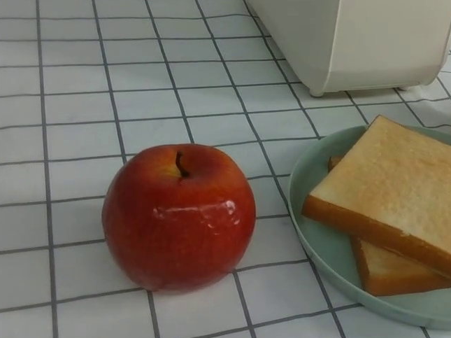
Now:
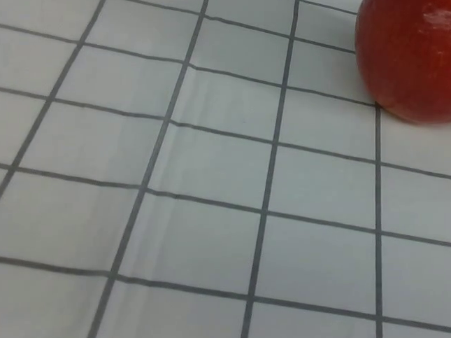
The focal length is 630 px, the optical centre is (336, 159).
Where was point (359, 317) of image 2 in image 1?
out of view
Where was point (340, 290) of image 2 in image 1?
out of view
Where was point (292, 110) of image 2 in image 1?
[67, 325]
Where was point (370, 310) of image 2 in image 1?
out of view
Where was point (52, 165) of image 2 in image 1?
out of view
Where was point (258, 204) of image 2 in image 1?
out of view
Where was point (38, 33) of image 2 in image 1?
out of view
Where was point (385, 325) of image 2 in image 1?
out of view
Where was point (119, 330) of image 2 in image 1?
out of view
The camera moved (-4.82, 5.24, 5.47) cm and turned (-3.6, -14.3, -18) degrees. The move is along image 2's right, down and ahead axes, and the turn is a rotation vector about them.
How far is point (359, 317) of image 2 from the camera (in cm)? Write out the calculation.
Match in image 1: out of view, so can't triangulate
Depth: about 22.5 cm
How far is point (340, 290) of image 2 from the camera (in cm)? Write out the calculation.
Match in image 1: out of view, so can't triangulate
Depth: about 23.1 cm
